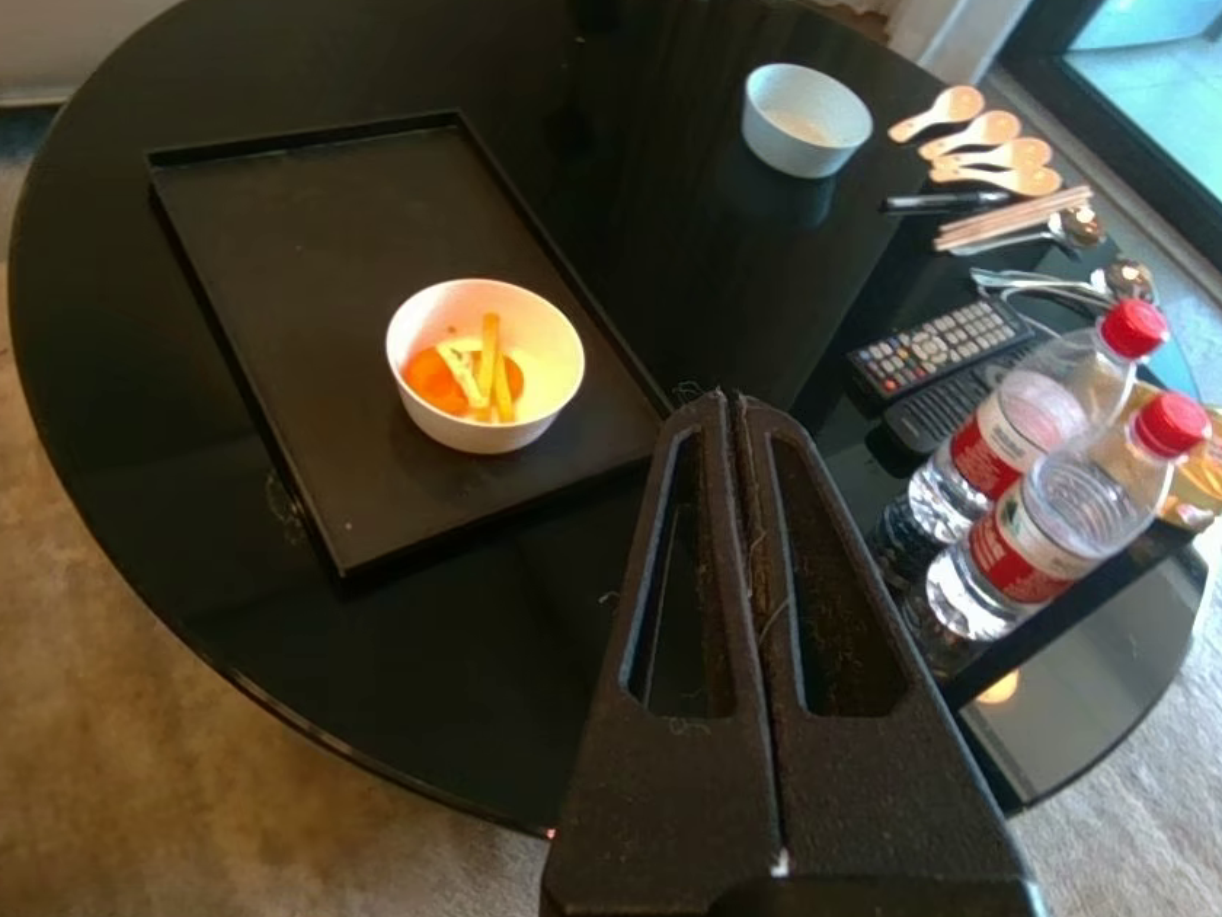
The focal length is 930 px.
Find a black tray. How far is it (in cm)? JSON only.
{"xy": [322, 220], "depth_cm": 66.9}
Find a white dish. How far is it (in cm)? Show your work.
Location: (438, 315)
Opposite edges: (404, 303), (553, 419)
Size in the image = √((553 − 404)² + (419 − 303)²) = 189 px
Physical size ≈ 11.9 cm
Depth = focal length × physical size ÷ size in the image = 930 × 11.9 ÷ 189 = 58.6 cm
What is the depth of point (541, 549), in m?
0.564
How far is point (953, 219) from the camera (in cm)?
90.0
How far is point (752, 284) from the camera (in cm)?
76.2
